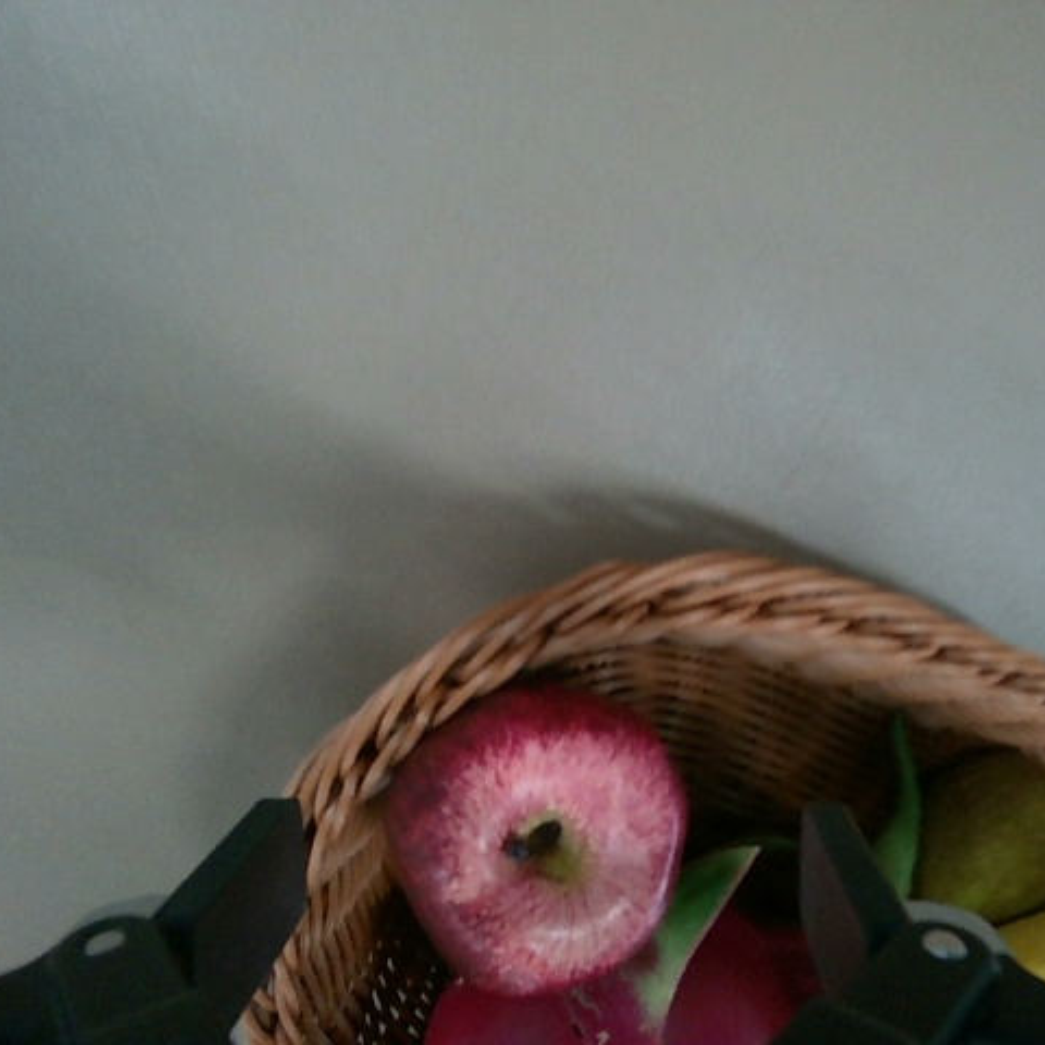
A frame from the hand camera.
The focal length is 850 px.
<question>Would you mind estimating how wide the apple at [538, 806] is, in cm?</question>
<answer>6.8</answer>
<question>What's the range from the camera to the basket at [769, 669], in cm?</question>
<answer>28.3</answer>
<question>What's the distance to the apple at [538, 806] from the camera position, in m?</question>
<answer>0.189</answer>
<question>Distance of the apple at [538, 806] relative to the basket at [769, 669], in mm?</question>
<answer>119</answer>
